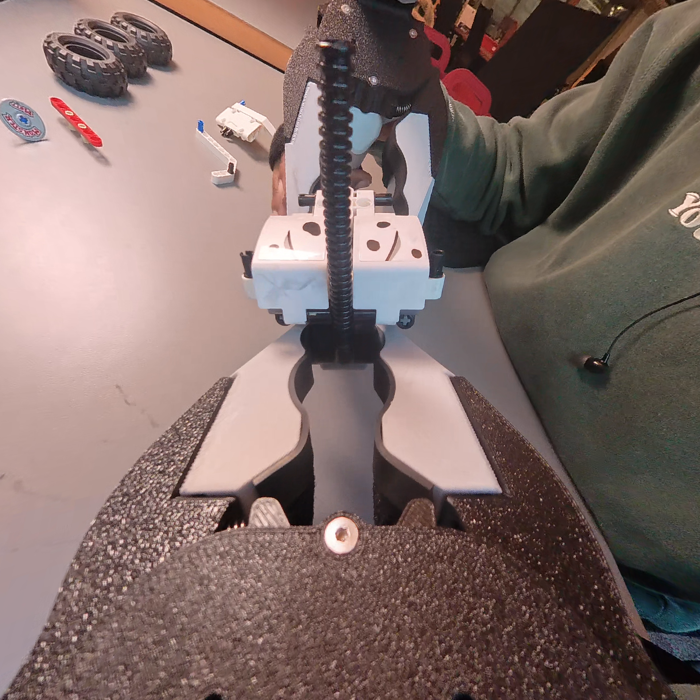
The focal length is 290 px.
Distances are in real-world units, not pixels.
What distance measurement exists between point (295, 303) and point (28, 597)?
14.6 centimetres

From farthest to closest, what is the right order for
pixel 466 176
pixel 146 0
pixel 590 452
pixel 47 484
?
pixel 146 0 > pixel 466 176 > pixel 590 452 > pixel 47 484

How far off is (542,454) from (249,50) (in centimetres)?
69.5

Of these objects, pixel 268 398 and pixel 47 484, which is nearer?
pixel 268 398

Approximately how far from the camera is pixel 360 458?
19.0 centimetres

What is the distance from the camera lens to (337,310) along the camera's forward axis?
0.098 meters

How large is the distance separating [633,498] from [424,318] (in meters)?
0.213

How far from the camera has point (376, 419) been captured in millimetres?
211

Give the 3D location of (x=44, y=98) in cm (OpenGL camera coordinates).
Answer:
(-25.1, 20.7, -24.1)

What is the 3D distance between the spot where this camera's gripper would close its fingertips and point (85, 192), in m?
0.220

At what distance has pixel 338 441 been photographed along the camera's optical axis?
0.190m

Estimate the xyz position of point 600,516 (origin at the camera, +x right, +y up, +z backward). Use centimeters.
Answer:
(20.5, -13.6, -24.1)

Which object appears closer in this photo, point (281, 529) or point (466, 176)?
point (281, 529)

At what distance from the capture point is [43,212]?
0.189 metres

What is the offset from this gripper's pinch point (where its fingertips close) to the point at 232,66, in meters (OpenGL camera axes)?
(-0.171, 0.399, -0.275)

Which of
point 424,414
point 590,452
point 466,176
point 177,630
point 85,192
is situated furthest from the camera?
point 466,176

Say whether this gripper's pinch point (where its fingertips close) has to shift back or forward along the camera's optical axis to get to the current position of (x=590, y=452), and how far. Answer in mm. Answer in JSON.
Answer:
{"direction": "forward", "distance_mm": 92}

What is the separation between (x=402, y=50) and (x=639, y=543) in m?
0.382

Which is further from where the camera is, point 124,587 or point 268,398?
point 268,398

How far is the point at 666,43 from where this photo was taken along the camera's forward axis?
9.68 inches

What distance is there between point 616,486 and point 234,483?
296mm

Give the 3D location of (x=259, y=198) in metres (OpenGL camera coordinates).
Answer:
(-0.090, 0.150, -0.290)

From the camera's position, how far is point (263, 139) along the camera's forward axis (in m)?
0.352

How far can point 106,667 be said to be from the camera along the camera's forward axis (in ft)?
0.126

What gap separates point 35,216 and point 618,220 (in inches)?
17.41

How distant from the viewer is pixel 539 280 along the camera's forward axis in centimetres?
30.5

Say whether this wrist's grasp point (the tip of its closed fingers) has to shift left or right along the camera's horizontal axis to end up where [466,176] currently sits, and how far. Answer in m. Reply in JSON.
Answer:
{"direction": "right", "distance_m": 0.129}
